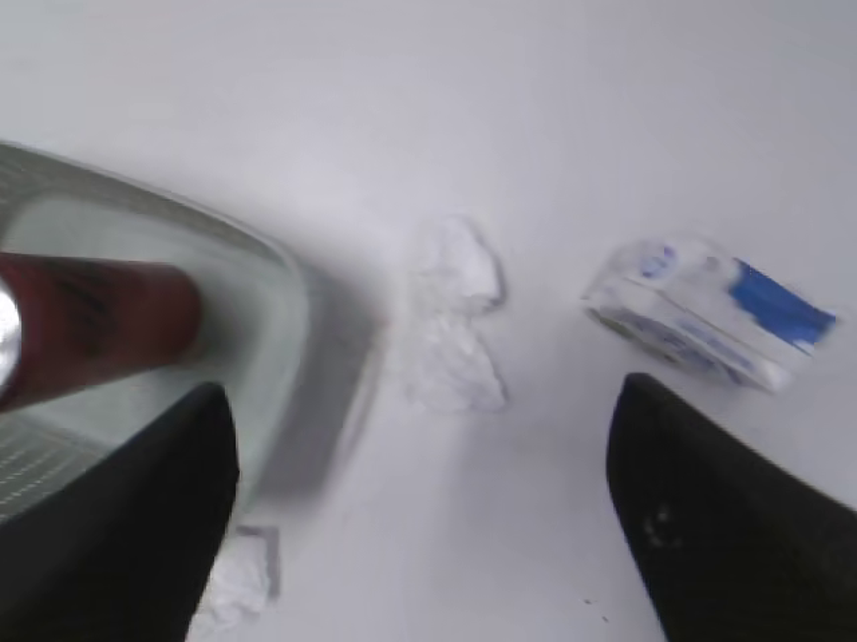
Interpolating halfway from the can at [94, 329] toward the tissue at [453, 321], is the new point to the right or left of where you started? right
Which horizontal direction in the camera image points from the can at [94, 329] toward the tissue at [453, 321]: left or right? right
